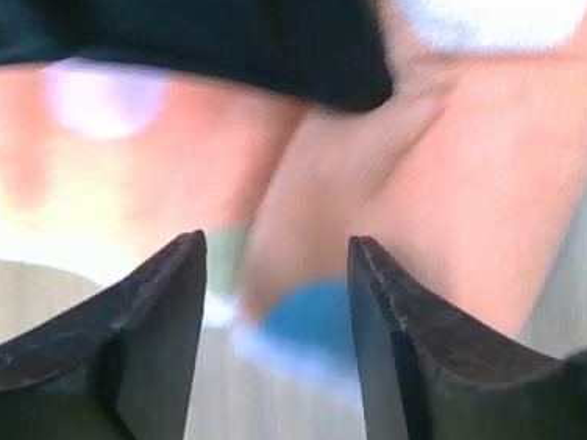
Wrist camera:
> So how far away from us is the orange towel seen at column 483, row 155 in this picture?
Estimated at 144mm.
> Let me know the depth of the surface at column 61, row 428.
Approximately 62mm.
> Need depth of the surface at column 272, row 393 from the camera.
Somewhere near 215mm.
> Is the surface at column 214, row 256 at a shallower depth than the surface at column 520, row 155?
No
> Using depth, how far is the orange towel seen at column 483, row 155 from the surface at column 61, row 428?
They're about 113mm apart.
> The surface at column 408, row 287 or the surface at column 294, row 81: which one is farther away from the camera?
The surface at column 294, row 81 is further away.
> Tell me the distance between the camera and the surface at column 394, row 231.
Close to 160mm.
